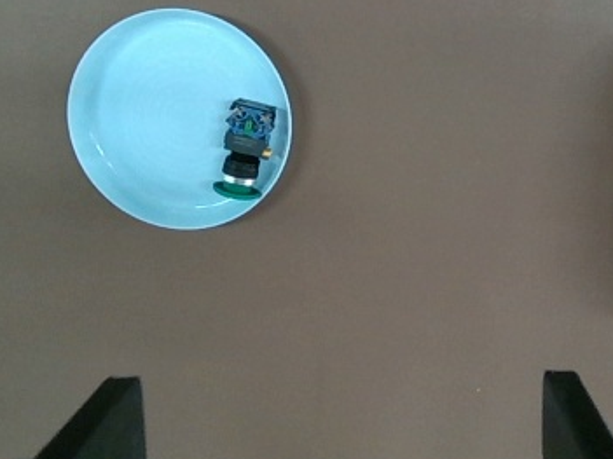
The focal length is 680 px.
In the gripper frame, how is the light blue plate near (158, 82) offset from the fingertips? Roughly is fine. 18 cm to the left, 7 cm up, 40 cm forward
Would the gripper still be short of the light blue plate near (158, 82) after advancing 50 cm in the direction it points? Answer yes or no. no
